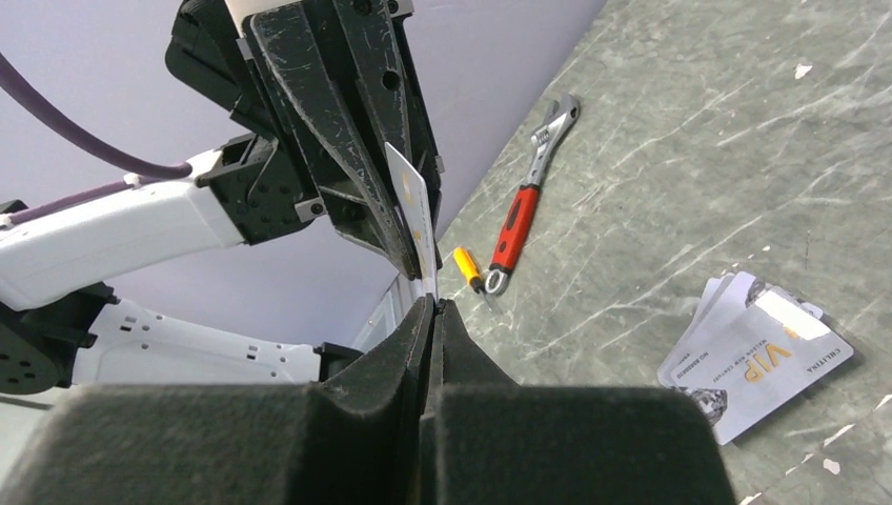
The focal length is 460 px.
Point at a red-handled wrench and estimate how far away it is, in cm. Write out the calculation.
Position in the image: (562, 116)
Edges: (486, 291), (568, 94)
Apparent size = √((568 − 486)² + (291 − 94)²) = 213 px
Physical size ≈ 25.1 cm
Distance from the camera = focal length × physical size / apparent size = 460 × 25.1 / 213 = 54.2 cm
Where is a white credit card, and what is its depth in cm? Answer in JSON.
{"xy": [410, 186], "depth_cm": 16.3}
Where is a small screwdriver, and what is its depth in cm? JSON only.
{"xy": [466, 262], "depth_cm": 58.3}
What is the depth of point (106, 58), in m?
0.53
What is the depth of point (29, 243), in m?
0.30
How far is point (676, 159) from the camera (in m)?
0.38
